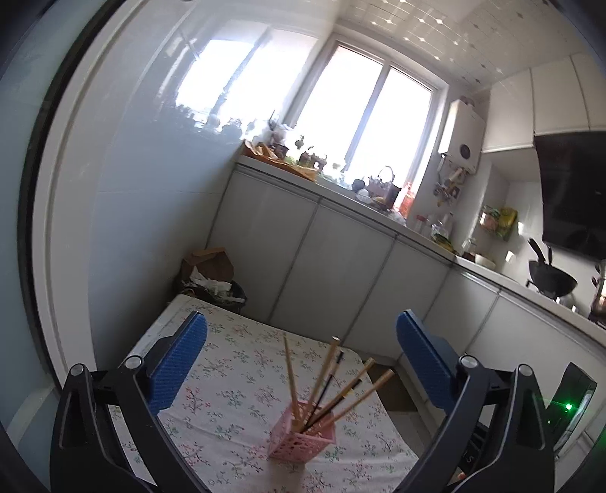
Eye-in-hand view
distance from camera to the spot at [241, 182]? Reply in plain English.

Roughly 0.96 m.

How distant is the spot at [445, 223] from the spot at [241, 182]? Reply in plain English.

That's roughly 1.39 m.

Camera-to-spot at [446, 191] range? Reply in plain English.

About 1.50 m.

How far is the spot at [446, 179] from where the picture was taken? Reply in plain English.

The spot at [446, 179] sits about 1.47 m away.

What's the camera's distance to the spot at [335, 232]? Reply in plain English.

1.02 m from the camera.

